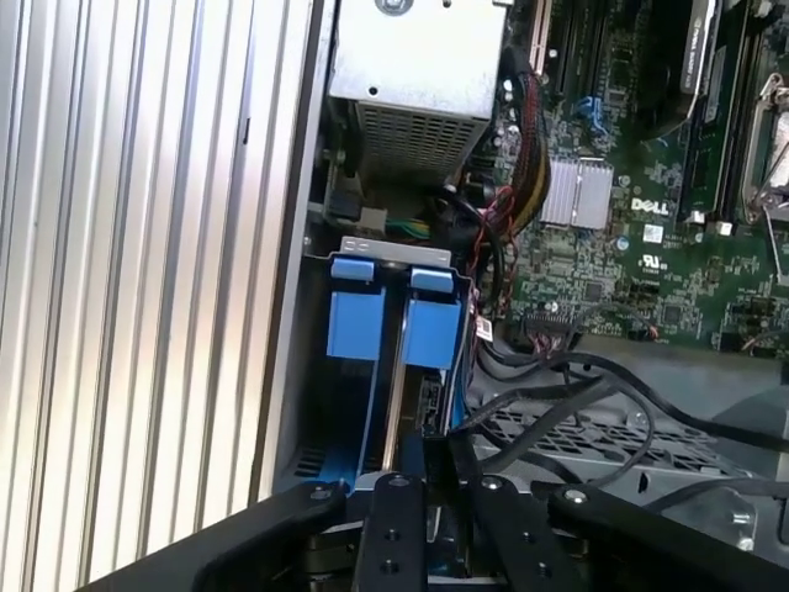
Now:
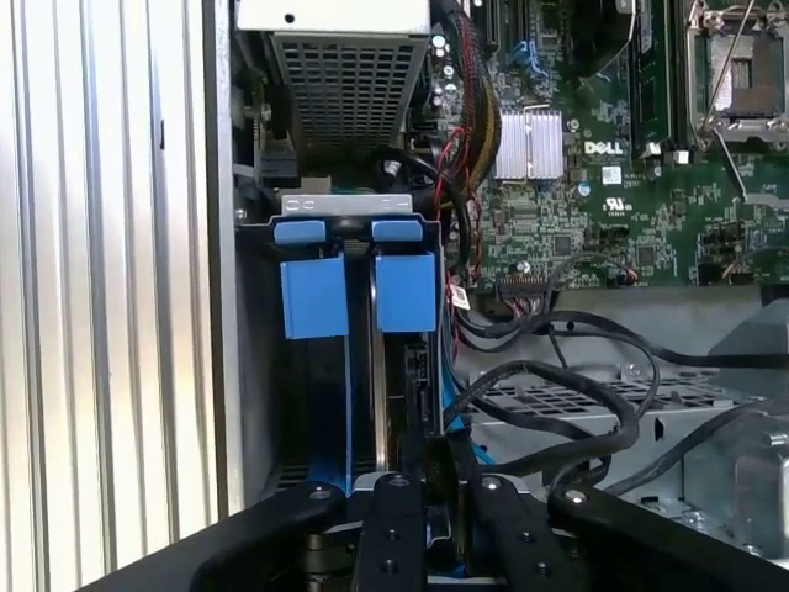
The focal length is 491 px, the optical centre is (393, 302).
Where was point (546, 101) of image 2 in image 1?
[602, 155]
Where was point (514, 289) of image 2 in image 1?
[539, 325]
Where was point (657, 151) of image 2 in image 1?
[701, 220]
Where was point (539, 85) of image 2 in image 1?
[598, 138]
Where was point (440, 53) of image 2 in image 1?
[509, 97]
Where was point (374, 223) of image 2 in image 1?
[414, 271]
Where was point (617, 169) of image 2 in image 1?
[659, 229]
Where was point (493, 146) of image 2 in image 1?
[539, 200]
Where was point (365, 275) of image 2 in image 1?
[401, 306]
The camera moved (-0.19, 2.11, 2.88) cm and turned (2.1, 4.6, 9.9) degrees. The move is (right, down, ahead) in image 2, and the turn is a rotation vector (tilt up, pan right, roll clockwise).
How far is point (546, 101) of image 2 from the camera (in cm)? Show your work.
In image 1: (602, 155)
Lens distortion: small
Corrected for the turn = (602, 155) rotated by (-2.1, -4.6, -9.9) degrees = (530, 149)
Shift in y = 149 - 101 = 48 px
Pixels from centre = 149 - 302 = -153 px
Depth = (focal length × move down - pixels from centre × move ahead) / shift = (491 × 2.11 - (-153) × 2.88) / 48 = (1036.01 - (-440.64)) / 48 = 1476.65 / 48 = 30.8 cm
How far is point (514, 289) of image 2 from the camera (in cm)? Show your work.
In image 1: (539, 325)
Lens distortion: small
Corrected for the turn = (539, 325) rotated by (-2.1, -4.6, -9.9) degrees = (501, 321)
Shift in y = 321 - 289 = 32 px
Pixels from centre = 321 - 302 = 19 px
Depth = (focal length × move down - pixels from centre × move ahead) / shift = (491 × 2.11 - 19 × 2.88) / 32 = (1036.01 - 54.72) / 32 = 981.29 / 32 = 30.7 cm
